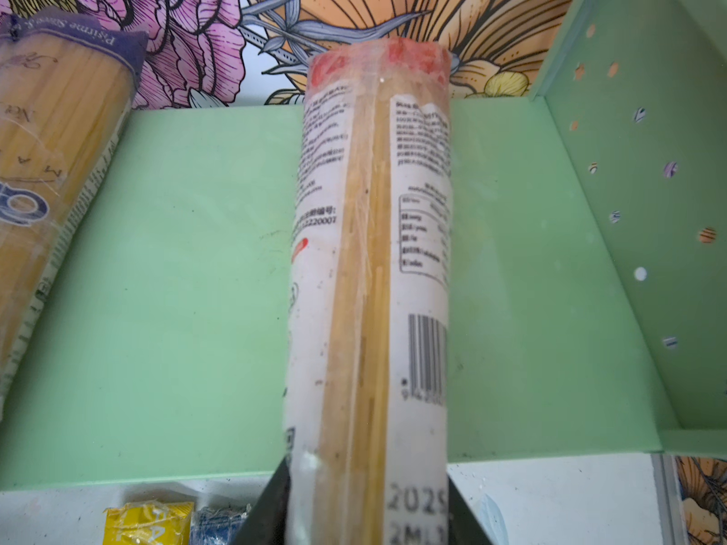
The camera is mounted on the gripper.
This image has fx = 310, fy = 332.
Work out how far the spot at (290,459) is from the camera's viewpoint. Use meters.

0.073 m.

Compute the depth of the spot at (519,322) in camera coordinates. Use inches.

5.6 in.

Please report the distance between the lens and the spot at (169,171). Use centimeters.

17.6 cm.

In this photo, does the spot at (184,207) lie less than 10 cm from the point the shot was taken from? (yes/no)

No.

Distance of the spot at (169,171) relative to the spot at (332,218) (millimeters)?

128 mm.

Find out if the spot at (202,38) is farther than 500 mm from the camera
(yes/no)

No.

